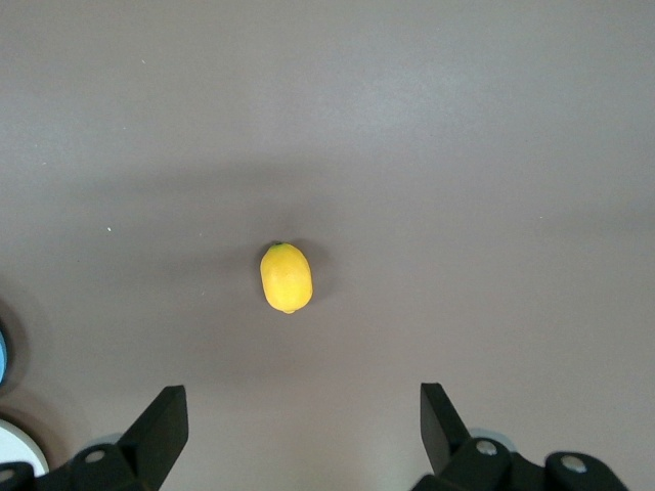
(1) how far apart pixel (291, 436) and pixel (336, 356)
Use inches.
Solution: 6.1 in or so.
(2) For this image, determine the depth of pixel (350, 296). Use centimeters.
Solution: Roughly 54.4 cm from the viewpoint.
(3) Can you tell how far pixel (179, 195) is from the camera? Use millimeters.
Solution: Depth: 504 mm.
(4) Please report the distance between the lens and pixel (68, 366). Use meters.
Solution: Depth: 0.571 m.
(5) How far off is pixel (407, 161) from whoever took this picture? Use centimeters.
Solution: Its depth is about 49.3 cm.
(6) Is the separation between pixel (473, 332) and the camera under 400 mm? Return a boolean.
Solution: false
